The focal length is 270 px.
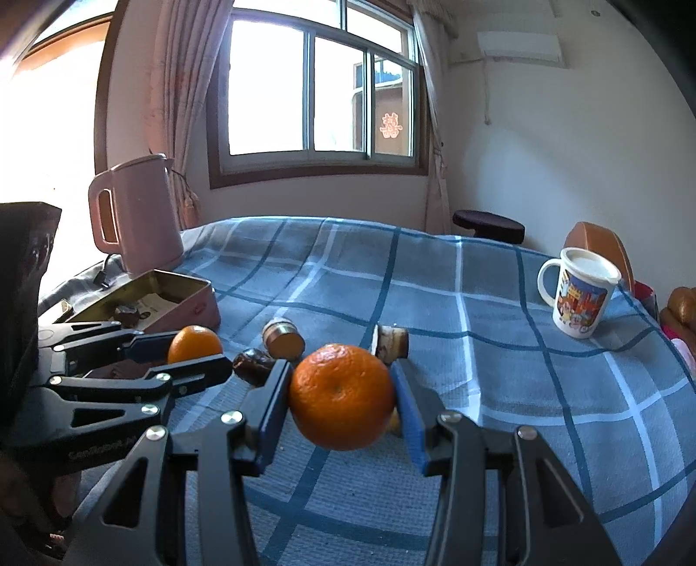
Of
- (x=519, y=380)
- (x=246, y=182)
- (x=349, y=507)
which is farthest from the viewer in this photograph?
(x=246, y=182)

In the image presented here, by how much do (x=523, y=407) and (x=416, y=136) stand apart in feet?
7.913

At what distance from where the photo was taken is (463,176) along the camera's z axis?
2189 mm

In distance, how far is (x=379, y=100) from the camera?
165.8 cm

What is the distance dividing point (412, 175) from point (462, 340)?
85.10 inches

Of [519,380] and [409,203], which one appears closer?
[519,380]

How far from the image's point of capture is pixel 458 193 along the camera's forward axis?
230.1 cm

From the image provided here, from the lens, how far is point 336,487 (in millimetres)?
134

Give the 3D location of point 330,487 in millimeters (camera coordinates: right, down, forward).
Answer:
(-6, 116, 133)

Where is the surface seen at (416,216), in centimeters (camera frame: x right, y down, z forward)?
(69.3, -74.1, 228.1)

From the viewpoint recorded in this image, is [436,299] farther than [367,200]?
No

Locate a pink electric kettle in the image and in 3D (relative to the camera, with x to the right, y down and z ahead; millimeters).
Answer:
[134,215], at (-376, -151, 363)

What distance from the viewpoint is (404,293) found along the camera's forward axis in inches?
13.80

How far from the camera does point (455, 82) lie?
176.1 centimetres

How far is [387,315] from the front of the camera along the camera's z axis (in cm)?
30.7

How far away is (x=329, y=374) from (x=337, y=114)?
186.5cm

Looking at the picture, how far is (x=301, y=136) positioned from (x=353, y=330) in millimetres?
1516

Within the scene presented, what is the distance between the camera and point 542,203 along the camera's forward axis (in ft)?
5.570
